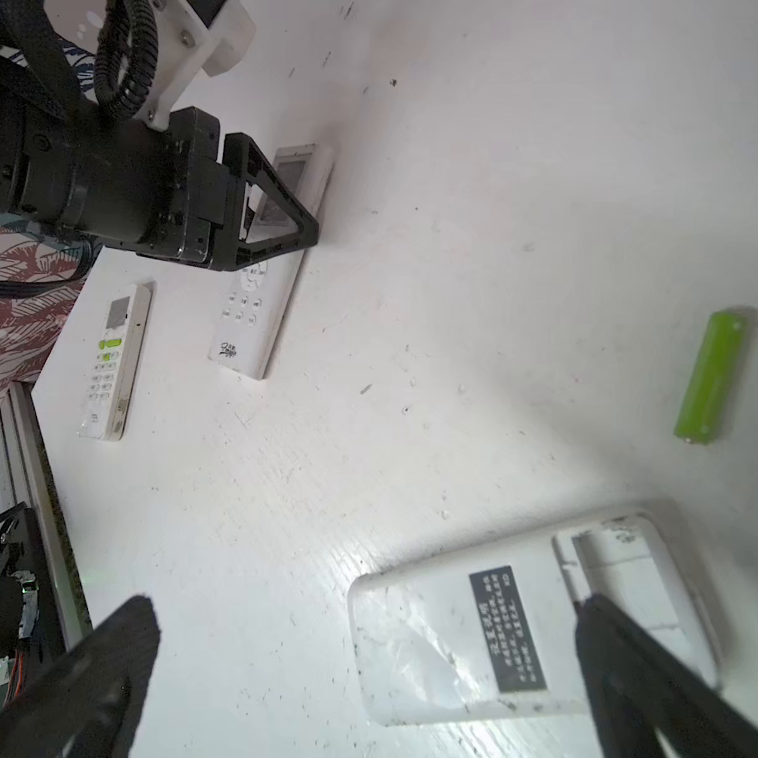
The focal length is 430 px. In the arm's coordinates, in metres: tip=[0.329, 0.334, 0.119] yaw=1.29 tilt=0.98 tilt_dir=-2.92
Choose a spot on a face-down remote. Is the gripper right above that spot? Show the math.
Face-down remote: at (452, 643)
Spot straight below the gripper: (495, 582)
Gap right in the image ≈ -0.020 m
Gap up in the image ≈ -0.021 m
Image right, in the arm's axes = (cos(yaw), sin(yaw)) = (cos(1.29), sin(1.29)) = (0.277, 0.961)
Image up, in the arm's axes = (-sin(yaw), cos(yaw)) = (-0.961, 0.277)
Move = gap right · image right + gap up · image up = -0.020 · (0.277, 0.961) + (-0.021) · (-0.961, 0.277) = (0.015, -0.025) m
Goal = tip + move = (0.329, 0.334) + (0.015, -0.025) = (0.344, 0.309) m
Distance to move = √(0.015² + (-0.025)²) = 0.029 m
Lined up (within 0.02 m)? 0.029 ≥ 0.02, so no
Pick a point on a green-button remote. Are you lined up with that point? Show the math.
Green-button remote: at (111, 360)
Spot straight below the gripper: (495, 582)
Gap right in the image ≈ -0.337 m
Gap up in the image ≈ 0.157 m
Image right, in the arm's axes = (cos(yaw), sin(yaw)) = (cos(1.29), sin(1.29)) = (0.277, 0.961)
Image up, in the arm's axes = (-sin(yaw), cos(yaw)) = (-0.961, 0.277)
Move = gap right · image right + gap up · image up = -0.337 · (0.277, 0.961) + 0.157 · (-0.961, 0.277) = (-0.244, -0.280) m
Goal = tip + move = (0.329, 0.334) + (-0.244, -0.280) = (0.085, 0.054) m
Distance to move = √((-0.244)² + (-0.280)²) = 0.371 m
Lined up (within 0.02 m)? 0.371 ≥ 0.02, so no
